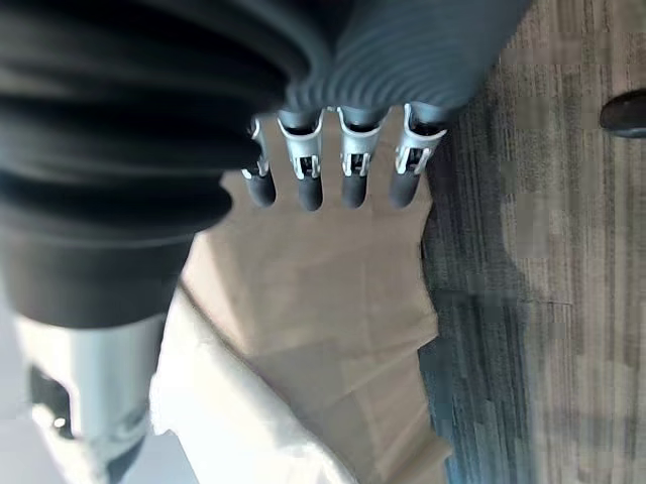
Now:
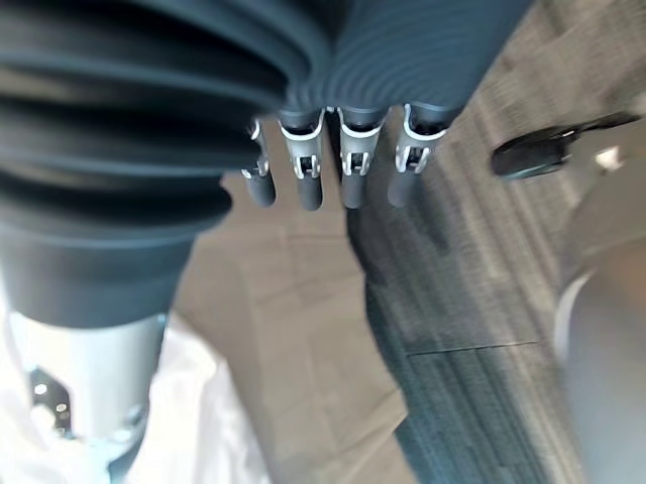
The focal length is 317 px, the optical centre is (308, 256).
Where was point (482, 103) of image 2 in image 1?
[618, 40]
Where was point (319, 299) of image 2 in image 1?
[385, 218]
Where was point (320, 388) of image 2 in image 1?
[369, 297]
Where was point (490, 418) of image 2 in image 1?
[495, 358]
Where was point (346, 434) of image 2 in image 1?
[382, 339]
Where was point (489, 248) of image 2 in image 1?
[561, 203]
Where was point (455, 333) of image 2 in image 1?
[491, 278]
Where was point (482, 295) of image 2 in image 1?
[534, 249]
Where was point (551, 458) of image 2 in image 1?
[540, 401]
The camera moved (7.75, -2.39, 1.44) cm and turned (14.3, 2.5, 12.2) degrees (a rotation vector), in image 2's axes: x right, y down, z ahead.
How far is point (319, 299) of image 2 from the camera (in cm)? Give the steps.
Same point in image 1: (385, 218)
Lens distortion: small
With the camera's turn undone = (385, 218) rotated by (-14.3, -2.5, -12.2) degrees = (369, 283)
Shift in x = 369 − 319 = 50 px
Pixels from centre = 369 − 308 = 61 px
Depth = (focal length × move right − pixels from centre × move ahead) ÷ shift = (317 × 7.75 − 61 × 1.44) ÷ 50 = (2456.75 − 87.84) ÷ 50 = 2368.91 ÷ 50 = 47.4 cm
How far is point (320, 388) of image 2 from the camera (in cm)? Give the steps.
Same point in image 1: (369, 297)
Lens distortion: small
With the camera's turn undone = (369, 297) rotated by (-14.3, -2.5, -12.2) degrees = (374, 367)
Shift in x = 374 − 320 = 54 px
Pixels from centre = 374 − 308 = 66 px
Depth = (focal length × move right − pixels from centre × move ahead) ÷ shift = (317 × 7.75 − 66 × 1.44) ÷ 54 = (2456.75 − 95.04) ÷ 54 = 2361.71 ÷ 54 = 43.7 cm
